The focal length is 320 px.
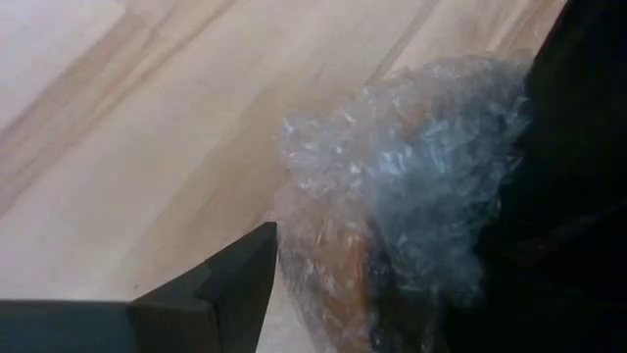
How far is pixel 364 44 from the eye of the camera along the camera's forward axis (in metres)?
0.135

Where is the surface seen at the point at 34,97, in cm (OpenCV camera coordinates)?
(-8.6, -2.5, 9.7)

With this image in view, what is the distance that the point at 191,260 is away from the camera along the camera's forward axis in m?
0.116

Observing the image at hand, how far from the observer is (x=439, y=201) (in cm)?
9.5

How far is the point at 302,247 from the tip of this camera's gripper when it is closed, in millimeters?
16

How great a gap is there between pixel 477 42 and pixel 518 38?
0.029m

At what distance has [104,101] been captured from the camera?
0.340 feet

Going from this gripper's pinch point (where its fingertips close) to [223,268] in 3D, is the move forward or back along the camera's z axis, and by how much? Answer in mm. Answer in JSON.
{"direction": "back", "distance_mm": 39}

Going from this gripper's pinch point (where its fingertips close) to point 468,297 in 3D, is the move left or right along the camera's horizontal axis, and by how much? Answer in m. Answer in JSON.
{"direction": "right", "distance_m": 0.026}

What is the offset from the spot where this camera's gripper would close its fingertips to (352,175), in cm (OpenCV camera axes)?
(0.3, -2.0, 0.0)

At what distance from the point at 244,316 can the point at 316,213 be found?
0.154 ft

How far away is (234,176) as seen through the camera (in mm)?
119

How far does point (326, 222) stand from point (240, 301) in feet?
0.150

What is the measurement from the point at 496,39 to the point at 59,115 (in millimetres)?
190

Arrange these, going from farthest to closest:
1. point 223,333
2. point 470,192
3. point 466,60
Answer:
point 466,60 → point 470,192 → point 223,333

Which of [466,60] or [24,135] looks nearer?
[24,135]

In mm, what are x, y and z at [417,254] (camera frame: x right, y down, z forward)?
(30, 22, 92)

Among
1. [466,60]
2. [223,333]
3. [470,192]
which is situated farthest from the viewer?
[466,60]

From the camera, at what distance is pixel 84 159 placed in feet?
0.337

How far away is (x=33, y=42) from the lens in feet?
0.317

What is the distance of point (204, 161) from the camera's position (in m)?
0.115

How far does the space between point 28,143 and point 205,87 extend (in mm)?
56

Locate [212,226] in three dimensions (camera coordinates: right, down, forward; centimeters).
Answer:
(-3.8, 1.8, 11.8)

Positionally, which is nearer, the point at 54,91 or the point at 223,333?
the point at 223,333

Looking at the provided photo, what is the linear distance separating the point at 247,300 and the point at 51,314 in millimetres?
43

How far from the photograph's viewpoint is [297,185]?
0.395ft

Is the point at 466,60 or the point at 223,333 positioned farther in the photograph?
the point at 466,60
